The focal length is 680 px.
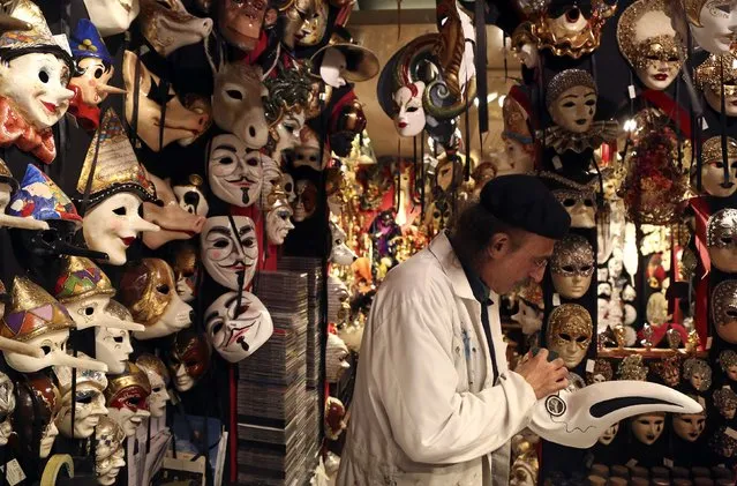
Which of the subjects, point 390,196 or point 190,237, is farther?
point 390,196

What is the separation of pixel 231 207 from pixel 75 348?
1399mm

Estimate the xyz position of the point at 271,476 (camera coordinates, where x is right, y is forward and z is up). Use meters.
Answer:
(-0.43, 3.03, -1.04)

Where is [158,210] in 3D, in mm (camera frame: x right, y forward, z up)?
(-662, 2131, 102)

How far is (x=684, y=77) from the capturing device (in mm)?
2928

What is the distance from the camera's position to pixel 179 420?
257cm

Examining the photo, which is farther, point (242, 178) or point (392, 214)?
point (392, 214)

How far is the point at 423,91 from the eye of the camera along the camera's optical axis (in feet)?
11.2

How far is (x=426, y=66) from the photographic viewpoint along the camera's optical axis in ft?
11.5

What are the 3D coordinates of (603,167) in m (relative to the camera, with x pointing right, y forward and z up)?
(1.32, 3.80, 0.42)

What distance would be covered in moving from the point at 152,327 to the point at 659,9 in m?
2.51

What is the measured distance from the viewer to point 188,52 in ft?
7.84

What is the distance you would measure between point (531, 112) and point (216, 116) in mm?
1396

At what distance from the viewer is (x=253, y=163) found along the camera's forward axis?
2.60 metres

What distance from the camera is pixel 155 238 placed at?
215cm

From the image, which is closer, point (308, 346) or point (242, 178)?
point (242, 178)

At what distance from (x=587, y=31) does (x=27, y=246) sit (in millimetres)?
2321

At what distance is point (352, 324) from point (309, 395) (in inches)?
48.4

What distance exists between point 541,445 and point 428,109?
67.2 inches

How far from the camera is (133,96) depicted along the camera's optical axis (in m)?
2.00

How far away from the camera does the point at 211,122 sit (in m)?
2.50

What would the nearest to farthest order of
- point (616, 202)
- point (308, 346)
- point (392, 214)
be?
point (308, 346)
point (616, 202)
point (392, 214)

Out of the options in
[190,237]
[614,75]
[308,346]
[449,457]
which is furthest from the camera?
[308,346]
